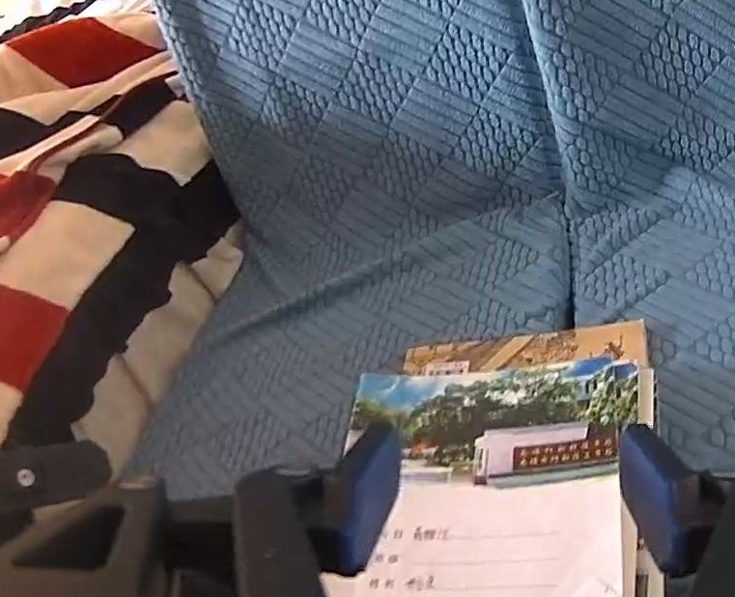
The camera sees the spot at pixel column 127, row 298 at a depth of 65 centimetres.
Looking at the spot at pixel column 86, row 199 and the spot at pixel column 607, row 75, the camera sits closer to the spot at pixel column 607, row 75.
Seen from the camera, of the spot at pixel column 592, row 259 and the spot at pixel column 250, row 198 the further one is the spot at pixel column 250, row 198.
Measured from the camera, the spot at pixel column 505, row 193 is 67 centimetres away.
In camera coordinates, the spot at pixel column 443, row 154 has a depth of 66 centimetres.
